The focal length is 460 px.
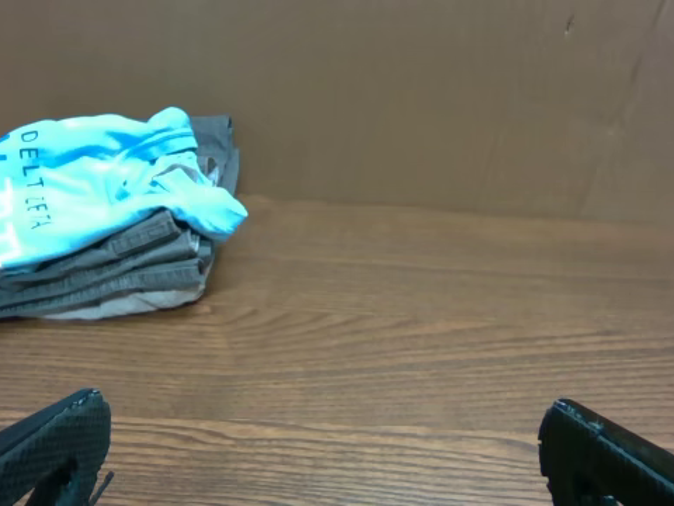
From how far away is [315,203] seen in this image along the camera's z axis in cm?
60.8

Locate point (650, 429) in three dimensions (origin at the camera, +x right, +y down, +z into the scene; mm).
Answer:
(222, 125, 323)

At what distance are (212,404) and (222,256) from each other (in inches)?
7.63

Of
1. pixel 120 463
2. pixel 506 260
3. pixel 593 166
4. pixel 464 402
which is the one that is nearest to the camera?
pixel 120 463

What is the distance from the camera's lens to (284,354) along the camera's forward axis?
13.93 inches

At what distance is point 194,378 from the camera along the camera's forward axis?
0.323 metres

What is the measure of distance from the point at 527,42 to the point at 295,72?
0.873 feet

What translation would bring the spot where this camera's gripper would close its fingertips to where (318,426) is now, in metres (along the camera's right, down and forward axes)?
(-0.010, 0.080, 0.204)

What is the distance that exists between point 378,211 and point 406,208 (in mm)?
44

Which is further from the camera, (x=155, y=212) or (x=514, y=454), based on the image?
(x=155, y=212)

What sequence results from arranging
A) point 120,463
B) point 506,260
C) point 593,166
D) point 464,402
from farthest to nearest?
1. point 593,166
2. point 506,260
3. point 464,402
4. point 120,463

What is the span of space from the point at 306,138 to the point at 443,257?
22.4 cm

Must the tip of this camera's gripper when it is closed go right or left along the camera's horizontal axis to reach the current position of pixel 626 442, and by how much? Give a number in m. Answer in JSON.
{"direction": "right", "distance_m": 0.049}

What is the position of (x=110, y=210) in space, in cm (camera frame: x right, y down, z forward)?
(-17.2, -3.3, 34.2)

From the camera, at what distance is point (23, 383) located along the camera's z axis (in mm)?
305

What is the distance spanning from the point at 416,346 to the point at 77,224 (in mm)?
279

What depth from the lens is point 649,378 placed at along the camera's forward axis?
368 millimetres

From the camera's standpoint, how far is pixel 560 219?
0.636 m

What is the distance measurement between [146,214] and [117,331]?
98mm

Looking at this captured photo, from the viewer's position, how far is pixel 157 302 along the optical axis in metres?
0.368

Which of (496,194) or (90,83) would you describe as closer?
(90,83)

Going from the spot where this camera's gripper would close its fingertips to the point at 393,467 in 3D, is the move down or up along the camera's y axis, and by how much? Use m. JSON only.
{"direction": "down", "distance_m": 0.097}

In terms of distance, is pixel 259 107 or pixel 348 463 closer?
pixel 348 463

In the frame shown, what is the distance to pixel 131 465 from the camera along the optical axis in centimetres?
26.1

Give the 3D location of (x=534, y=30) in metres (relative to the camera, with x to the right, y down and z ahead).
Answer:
(0.221, -0.250, 0.511)

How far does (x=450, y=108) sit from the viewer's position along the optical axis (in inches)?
21.88

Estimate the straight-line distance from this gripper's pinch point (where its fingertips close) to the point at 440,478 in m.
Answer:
0.216
